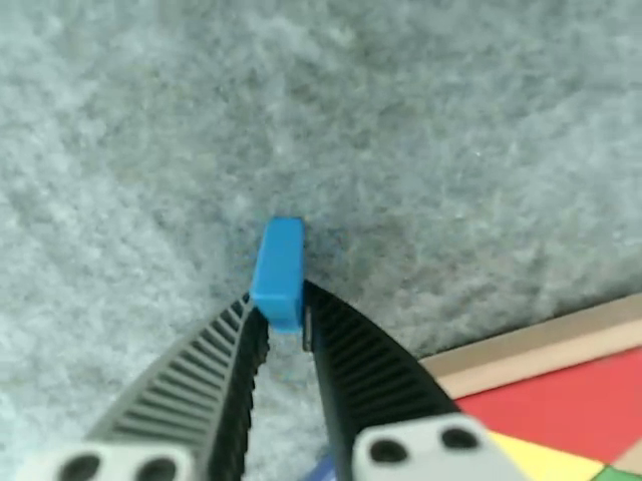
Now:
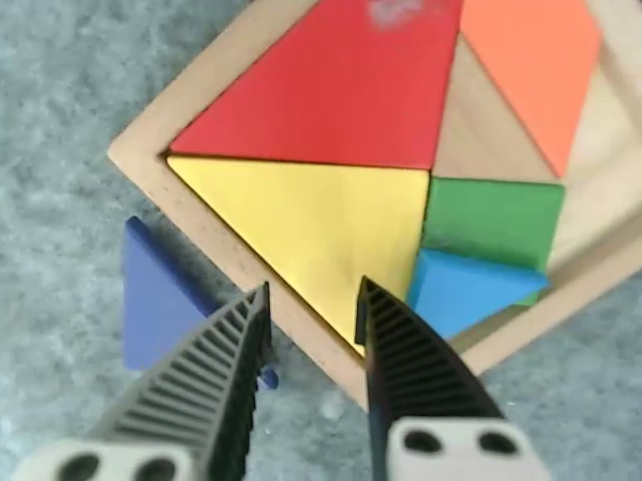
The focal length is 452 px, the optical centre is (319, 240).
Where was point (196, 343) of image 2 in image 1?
on the gripper
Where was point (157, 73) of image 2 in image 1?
[441, 336]
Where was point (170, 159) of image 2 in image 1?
hidden
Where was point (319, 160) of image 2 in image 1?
[540, 440]
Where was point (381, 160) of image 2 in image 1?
[584, 451]
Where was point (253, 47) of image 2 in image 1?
[546, 364]
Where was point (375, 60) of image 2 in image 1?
[627, 396]
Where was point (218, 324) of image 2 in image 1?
on the gripper
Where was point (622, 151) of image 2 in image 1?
out of view
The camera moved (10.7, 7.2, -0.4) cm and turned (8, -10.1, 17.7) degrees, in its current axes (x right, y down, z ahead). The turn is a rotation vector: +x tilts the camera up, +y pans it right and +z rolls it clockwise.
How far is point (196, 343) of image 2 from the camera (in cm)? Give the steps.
In image 1: it moves with the camera, so can't triangulate
Estimated depth ≈ 9.8 cm
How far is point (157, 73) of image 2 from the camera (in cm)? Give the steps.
In image 1: (441, 336)
Lens distortion: small
Corrected for the turn = (441, 336) rotated by (-8, 10.1, -17.7) degrees = (574, 353)
Disparity in x = 574 - 157 = 417 px
Pixels from centre = 574 - 319 = 255 px
Depth = (focal length · move right - pixels from centre · move ahead) / disparity = (452 · 10.7 - 255 · (-0.4)) / 417 = (4836.4 - (-102)) / 417 = 4938.4 / 417 = 11.8 cm
